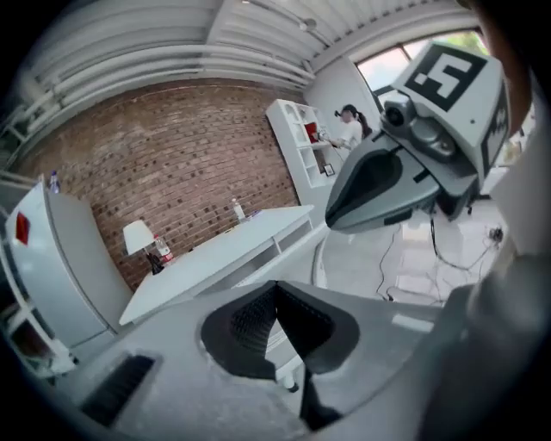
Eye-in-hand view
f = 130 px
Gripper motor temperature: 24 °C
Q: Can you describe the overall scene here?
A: This is a wide, fisheye view of a bright room with a brick wall and a white ceiling with pipes. White furniture stands along the walls, with a lamp and bottles on top of a long low piece. A person with dark hair stands near a white shelf, and gripper parts fill the foreground.
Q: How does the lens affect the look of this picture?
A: The wide lens bends straight lines into curves and leaves the corners dark.
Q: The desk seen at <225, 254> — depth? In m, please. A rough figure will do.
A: 0.6
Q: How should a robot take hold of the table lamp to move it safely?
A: Gently by its base, keeping it upright.
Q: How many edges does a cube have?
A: Twelve edges.
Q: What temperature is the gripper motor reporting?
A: The gripper motor is reporting 24 °C.
